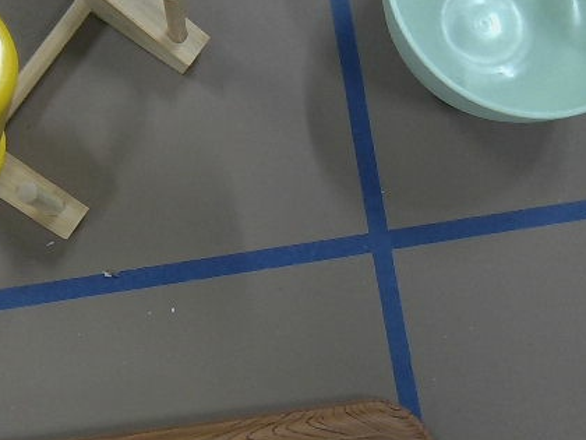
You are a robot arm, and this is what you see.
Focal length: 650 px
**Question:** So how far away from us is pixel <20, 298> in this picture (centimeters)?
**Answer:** 30.6

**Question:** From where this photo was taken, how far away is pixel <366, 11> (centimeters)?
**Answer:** 34.2

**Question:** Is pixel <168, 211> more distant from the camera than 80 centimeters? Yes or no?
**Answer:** no

